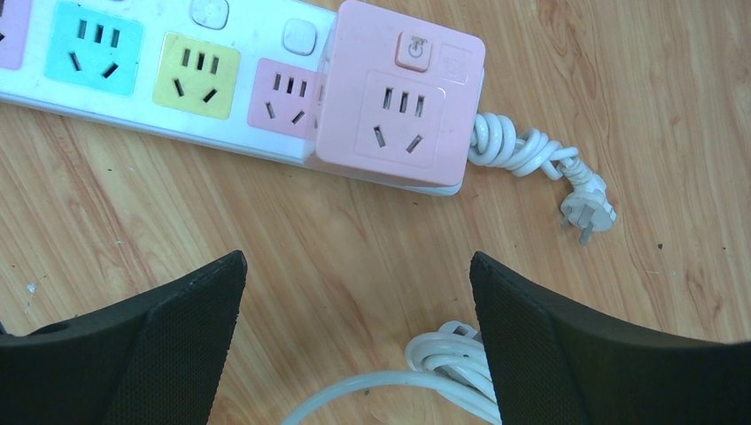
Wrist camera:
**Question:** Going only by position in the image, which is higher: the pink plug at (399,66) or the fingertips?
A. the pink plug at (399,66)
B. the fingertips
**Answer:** A. the pink plug at (399,66)

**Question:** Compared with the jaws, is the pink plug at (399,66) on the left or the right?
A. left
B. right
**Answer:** B. right

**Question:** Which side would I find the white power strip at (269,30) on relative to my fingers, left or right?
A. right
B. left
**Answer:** B. left

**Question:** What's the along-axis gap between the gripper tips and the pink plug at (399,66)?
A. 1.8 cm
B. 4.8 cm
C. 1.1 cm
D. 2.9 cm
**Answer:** B. 4.8 cm

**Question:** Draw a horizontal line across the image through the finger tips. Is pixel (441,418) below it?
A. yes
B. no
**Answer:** A. yes

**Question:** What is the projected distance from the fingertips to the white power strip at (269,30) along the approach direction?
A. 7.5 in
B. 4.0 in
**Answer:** B. 4.0 in

